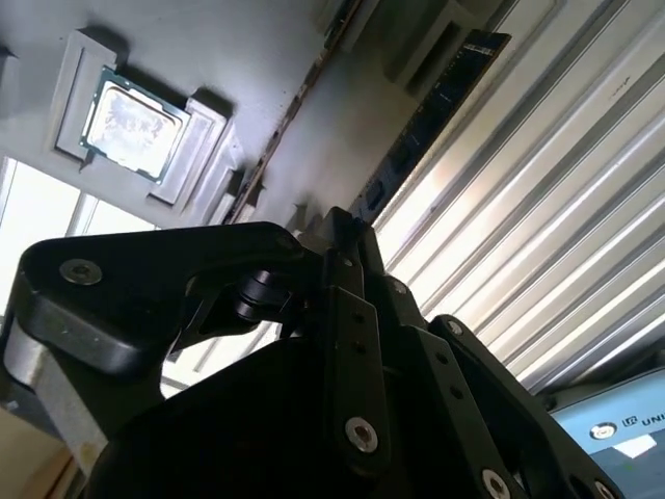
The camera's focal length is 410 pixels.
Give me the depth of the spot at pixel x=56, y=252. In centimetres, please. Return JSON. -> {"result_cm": 7.3}
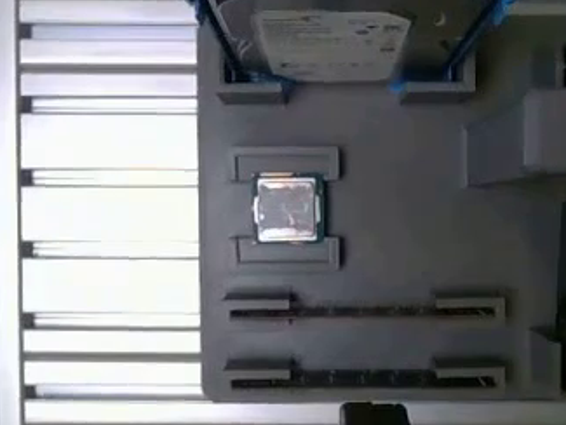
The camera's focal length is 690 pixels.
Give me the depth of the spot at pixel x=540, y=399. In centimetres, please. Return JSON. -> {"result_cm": 36.9}
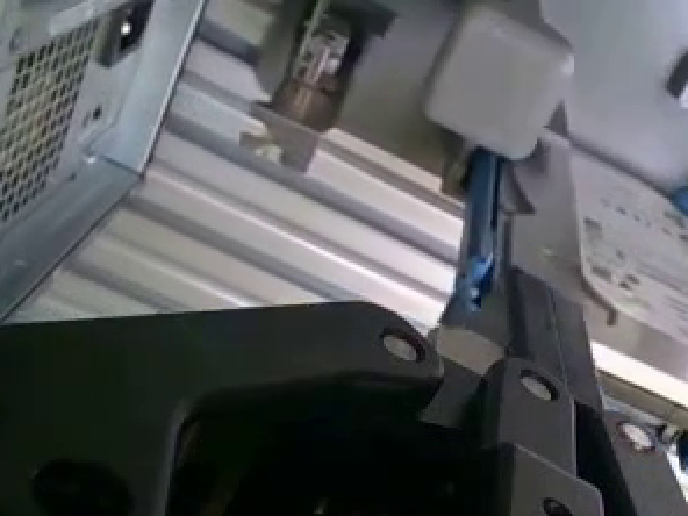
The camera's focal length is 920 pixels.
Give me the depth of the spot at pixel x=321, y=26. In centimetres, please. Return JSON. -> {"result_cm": 28.4}
